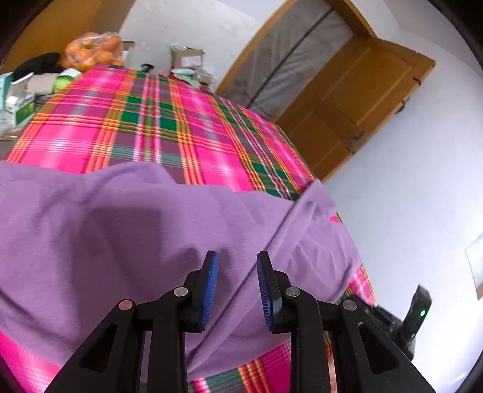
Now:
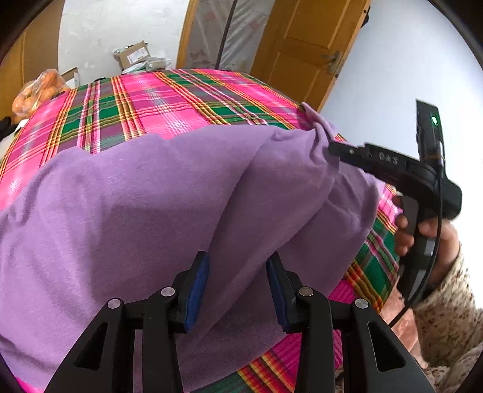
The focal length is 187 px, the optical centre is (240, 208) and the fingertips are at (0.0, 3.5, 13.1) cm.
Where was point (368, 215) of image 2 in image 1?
[338, 289]
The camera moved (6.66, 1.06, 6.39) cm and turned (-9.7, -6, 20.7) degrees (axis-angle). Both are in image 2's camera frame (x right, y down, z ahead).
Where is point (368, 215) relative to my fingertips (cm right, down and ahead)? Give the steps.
Match in image 1: (338, 289)
Lens distortion: too large to triangulate
Estimated depth ~ 21.3 cm
Right of the camera ~ 17.5 cm
Down from the camera ~ 1.0 cm
Offset = (right, down, depth) - fingertips = (17.5, 1.0, 21.3) - (0.0, 3.5, 13.1) = (17.5, -2.5, 8.2) cm
Between the fingers? no
